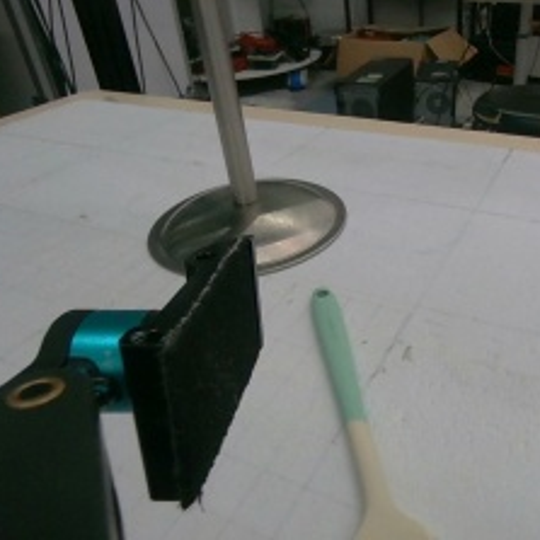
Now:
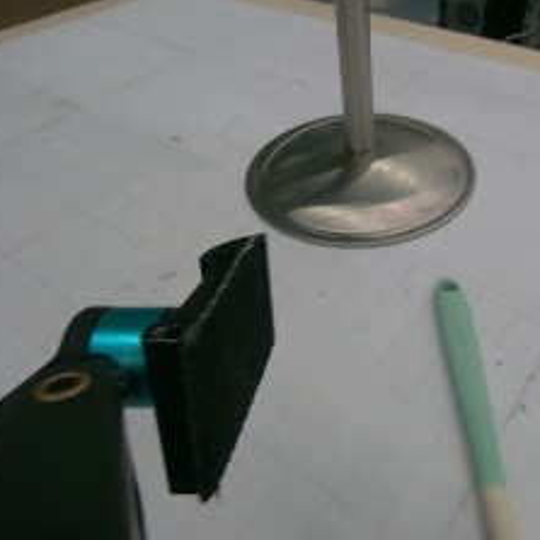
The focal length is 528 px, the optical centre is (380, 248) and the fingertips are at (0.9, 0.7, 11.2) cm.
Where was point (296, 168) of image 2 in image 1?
[194, 227]
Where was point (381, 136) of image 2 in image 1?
[266, 194]
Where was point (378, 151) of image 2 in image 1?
[264, 204]
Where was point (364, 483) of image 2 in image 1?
[252, 440]
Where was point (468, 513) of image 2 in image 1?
[338, 447]
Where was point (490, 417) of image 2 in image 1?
[356, 380]
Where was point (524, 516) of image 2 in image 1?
[383, 441]
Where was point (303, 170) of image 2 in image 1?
[199, 226]
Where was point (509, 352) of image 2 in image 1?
[372, 333]
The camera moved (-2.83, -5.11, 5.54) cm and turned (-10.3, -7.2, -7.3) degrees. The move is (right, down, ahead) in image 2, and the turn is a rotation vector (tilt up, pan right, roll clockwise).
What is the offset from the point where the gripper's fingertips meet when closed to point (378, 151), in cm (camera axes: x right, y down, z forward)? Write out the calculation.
Match in image 1: (264, 204)
Lens distortion: small
Without the rotation = (264, 204) rotated by (10.3, 7.2, 7.3) degrees = (342, 97)
Disparity in y = 97 − 151 = -54 px
Pixels from centre = 97 − 248 = -151 px
Depth = (focal length × move down − pixels from centre × move ahead) ÷ disparity = (528 × (-5.11) − (-151) × 5.54) ÷ (-54) = (-2698.08 − (-836.54)) ÷ (-54) = -1861.54 ÷ (-54) = 34.5 cm
Right of the camera = (x − centre x) × depth ÷ focal length = (378 − 380) × 34.5 ÷ 528 = -0.1 cm
Down from the camera = (y − centre y) × depth ÷ focal length = (151 − 248) × 34.5 ÷ 528 = -6.3 cm
Offset = (right, down, depth) − fingertips = (-0.1, -6.3, 34.5) − (0.9, 0.7, 11.2) = (-1.0, -7.0, 23.3) cm
If I closed now, would that point be between the fingertips? no
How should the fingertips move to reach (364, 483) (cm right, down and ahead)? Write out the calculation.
Match in image 1: (252, 440)
Lens distortion: small
Without the rotation = (252, 440) rotated by (10.3, 7.2, 7.3) degrees = (309, 323)
Disparity in y = 323 − 483 = -160 px
Pixels from centre = 323 − 248 = 75 px
Depth = (focal length × move down − pixels from centre × move ahead) ÷ disparity = (528 × (-5.11) − 75 × 5.54) ÷ (-160) = (-2698.08 − 415.5) ÷ (-160) = -3113.58 ÷ (-160) = 19.5 cm
Right of the camera = (x − centre x) × depth ÷ focal length = (364 − 380) × 19.5 ÷ 528 = -0.6 cm
Down from the camera = (y − centre y) × depth ÷ focal length = (483 − 248) × 19.5 ÷ 528 = 8.7 cm
Offset = (right, down, depth) − fingertips = (-0.6, 8.7, 19.5) − (0.9, 0.7, 11.2) = (-1.5, 8.0, 8.3) cm
If I closed now, would that point be between the fingertips? no
